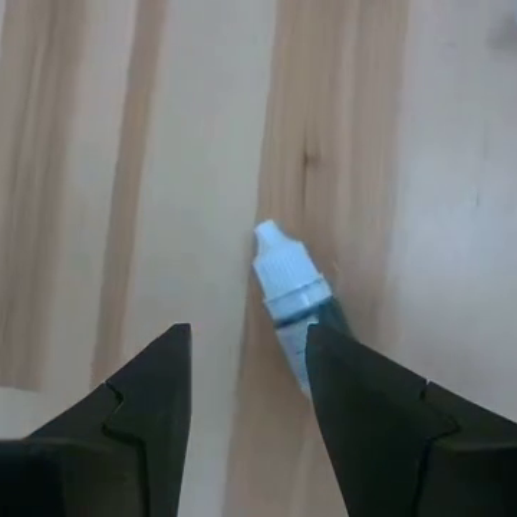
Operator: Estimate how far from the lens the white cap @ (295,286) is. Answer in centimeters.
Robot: I'd say 12.0 centimeters.
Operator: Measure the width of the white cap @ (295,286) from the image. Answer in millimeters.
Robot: Maybe 14 millimeters.
